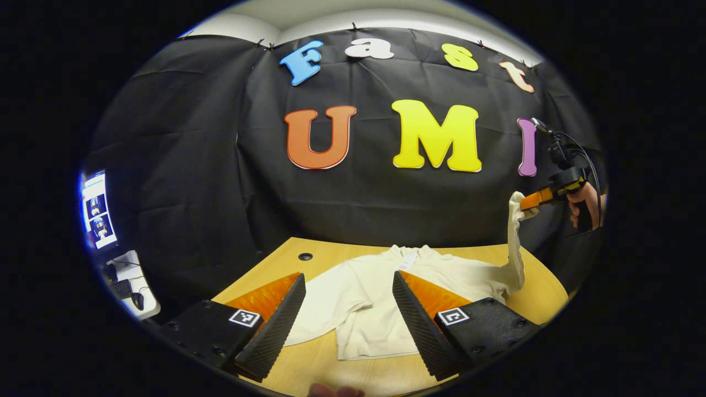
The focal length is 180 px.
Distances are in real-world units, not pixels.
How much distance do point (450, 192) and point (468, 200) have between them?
0.285ft

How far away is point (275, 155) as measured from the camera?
2.188 ft

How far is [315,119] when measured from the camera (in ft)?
2.055

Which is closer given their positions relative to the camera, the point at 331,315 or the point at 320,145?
the point at 331,315

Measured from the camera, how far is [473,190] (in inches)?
21.32

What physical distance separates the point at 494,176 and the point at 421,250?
0.432 meters

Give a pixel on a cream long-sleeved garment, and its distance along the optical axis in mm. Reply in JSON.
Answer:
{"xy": [380, 298], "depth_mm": 345}

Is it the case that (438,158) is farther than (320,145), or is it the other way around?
(320,145)

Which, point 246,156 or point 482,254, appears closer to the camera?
point 482,254

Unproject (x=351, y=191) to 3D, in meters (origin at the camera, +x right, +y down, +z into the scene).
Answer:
(0.000, -0.046, 0.651)

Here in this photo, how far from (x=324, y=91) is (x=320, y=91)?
0.020m

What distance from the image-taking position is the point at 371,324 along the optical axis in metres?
0.271

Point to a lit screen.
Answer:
(98, 212)

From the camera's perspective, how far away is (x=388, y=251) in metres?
0.595

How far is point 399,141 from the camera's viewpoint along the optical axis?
1.864ft

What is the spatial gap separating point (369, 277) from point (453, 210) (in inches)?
16.21

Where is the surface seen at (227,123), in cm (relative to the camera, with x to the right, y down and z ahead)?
(-58.4, -42.1, 59.8)

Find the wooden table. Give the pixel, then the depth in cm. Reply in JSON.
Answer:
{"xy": [265, 276], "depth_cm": 42.9}

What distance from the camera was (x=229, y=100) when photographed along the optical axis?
564 millimetres

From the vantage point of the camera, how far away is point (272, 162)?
671 millimetres
